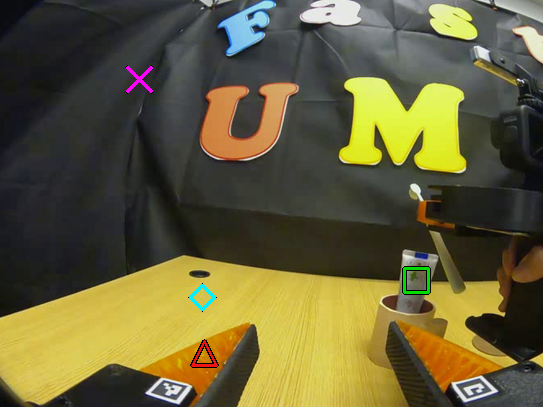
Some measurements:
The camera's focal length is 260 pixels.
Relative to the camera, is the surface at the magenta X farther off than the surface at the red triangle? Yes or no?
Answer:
Yes.
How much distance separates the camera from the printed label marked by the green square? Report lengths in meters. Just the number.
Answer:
0.265
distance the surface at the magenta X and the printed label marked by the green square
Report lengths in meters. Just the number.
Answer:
1.008
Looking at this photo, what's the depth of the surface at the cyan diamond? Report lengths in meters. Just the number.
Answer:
0.444
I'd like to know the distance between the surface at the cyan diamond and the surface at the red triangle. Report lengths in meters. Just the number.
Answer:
0.372
